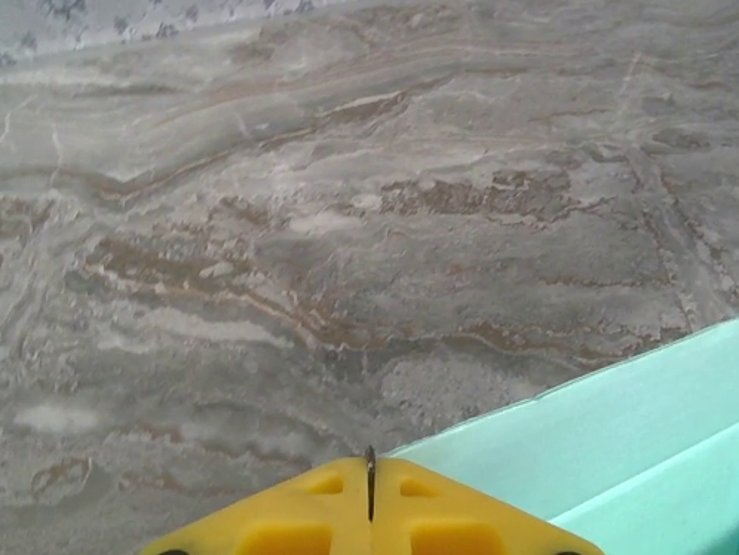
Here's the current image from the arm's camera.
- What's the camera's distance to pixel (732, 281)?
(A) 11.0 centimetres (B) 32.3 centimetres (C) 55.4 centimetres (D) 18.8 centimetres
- B
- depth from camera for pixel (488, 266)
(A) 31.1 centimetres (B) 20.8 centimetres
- A
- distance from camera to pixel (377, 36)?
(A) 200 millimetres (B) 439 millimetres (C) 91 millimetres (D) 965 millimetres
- B
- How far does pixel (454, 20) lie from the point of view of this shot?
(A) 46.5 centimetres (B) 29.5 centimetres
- A
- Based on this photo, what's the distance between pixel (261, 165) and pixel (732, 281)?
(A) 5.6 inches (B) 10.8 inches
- B
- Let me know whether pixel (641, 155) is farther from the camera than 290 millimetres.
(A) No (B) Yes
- B
